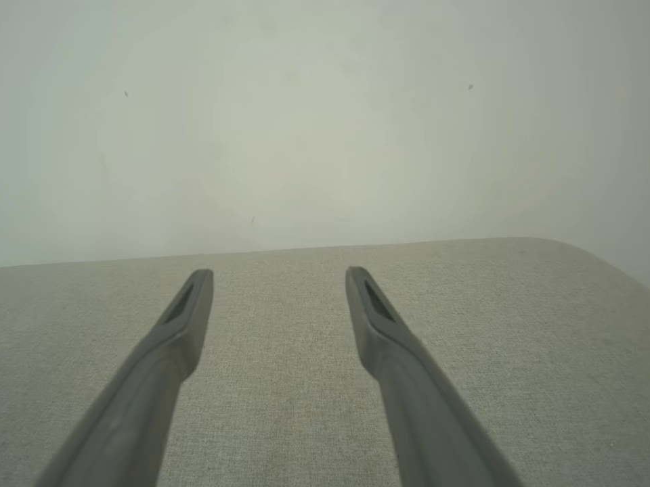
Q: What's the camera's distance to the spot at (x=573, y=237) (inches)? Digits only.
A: 25.5
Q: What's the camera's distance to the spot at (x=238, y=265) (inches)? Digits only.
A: 17.4
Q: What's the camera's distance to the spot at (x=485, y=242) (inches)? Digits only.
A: 19.5
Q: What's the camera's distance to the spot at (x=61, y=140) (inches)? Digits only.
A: 22.6
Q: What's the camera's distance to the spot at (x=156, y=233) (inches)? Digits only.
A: 25.2
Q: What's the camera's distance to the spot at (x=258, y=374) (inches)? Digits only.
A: 10.1
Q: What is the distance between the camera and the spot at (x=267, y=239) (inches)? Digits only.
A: 25.5
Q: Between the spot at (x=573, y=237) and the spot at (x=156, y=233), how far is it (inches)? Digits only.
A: 31.2
